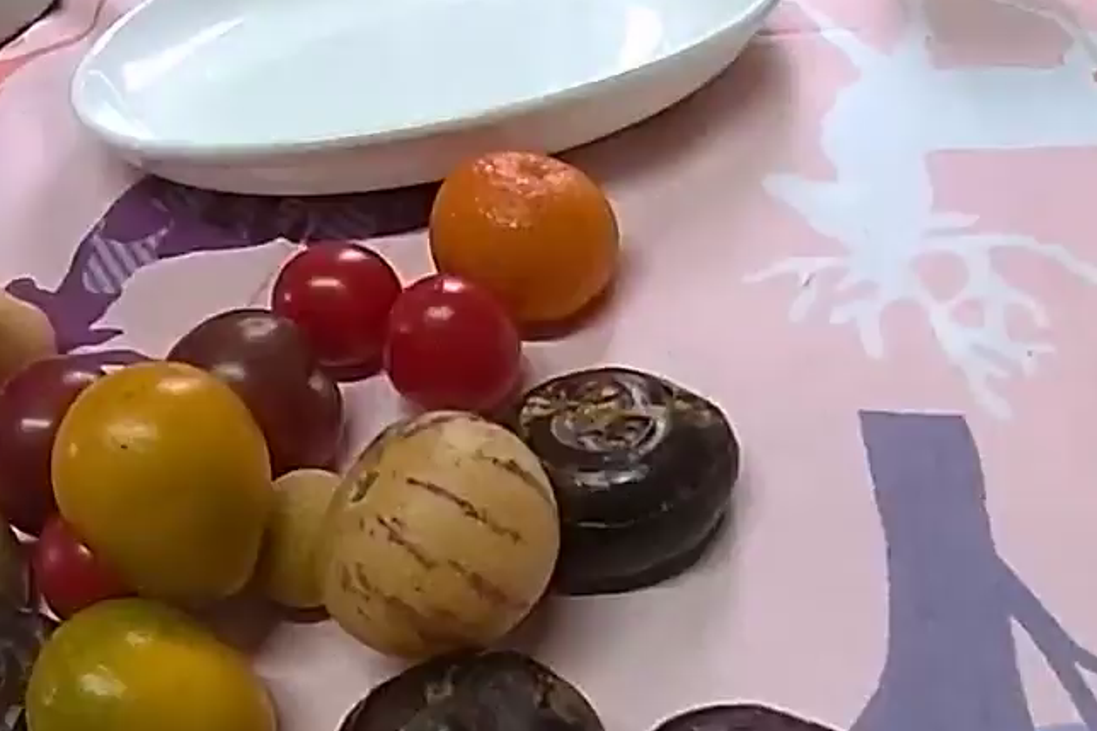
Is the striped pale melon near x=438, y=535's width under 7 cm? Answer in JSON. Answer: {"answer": true}
